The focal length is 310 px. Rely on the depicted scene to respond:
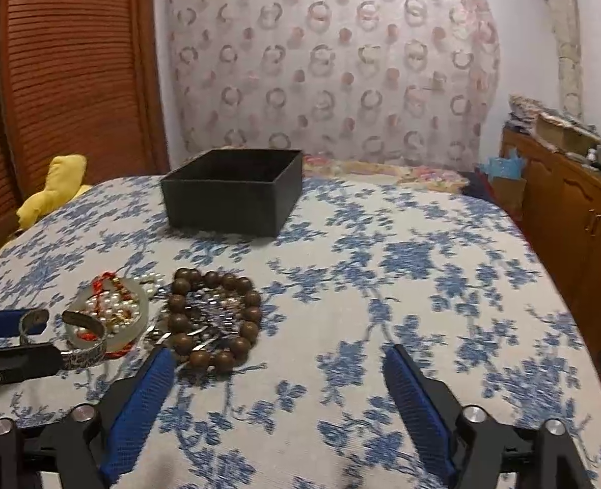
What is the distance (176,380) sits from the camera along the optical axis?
0.165 meters

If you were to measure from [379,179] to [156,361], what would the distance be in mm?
1271

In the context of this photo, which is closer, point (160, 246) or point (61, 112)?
point (160, 246)

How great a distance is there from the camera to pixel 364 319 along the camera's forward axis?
211 mm

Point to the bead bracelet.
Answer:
(215, 322)

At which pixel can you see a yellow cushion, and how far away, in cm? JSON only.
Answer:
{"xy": [57, 184], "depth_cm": 56.8}

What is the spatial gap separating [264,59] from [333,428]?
7.319 feet

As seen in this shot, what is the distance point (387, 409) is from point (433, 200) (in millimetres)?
314

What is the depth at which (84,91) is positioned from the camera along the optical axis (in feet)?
2.776

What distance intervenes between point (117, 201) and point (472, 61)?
2189 mm

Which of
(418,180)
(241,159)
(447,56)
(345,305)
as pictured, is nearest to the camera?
(345,305)

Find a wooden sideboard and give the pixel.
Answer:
(597, 230)

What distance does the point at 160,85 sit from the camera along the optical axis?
1.948 m

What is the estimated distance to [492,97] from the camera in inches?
66.95

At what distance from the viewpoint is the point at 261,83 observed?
197.3 centimetres

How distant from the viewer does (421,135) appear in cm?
195.9

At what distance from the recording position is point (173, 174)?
323 mm

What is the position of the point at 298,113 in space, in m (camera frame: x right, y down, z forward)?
(-0.006, -0.905, 2.049)

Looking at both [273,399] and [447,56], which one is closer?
[273,399]

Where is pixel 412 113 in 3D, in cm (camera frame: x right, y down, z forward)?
(76.5, -88.6, 190.1)
